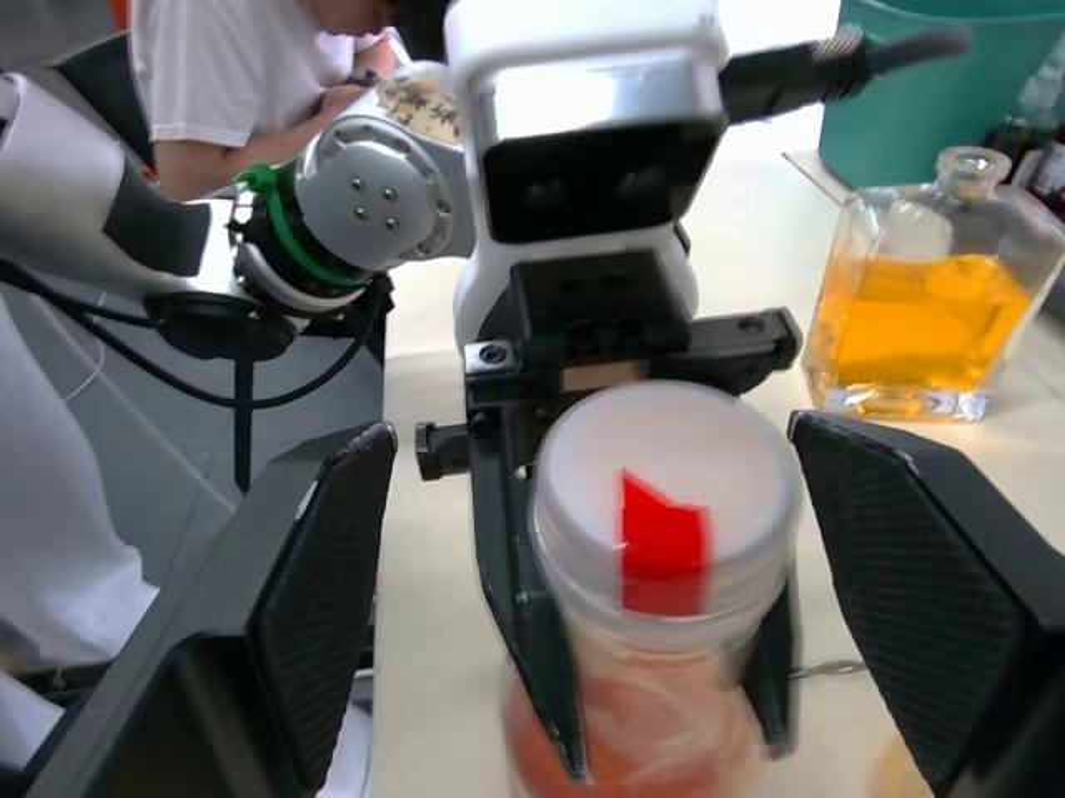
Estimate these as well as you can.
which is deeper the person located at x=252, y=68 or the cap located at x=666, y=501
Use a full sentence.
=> Of the person located at x=252, y=68 and the cap located at x=666, y=501, the camera is farther from the person.
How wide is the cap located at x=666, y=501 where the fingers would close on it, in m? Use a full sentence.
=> The breadth of the cap located at x=666, y=501 is about 0.035 m.
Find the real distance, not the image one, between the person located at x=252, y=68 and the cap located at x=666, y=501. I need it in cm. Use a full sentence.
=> From the person located at x=252, y=68 to the cap located at x=666, y=501 it is 95.4 cm.
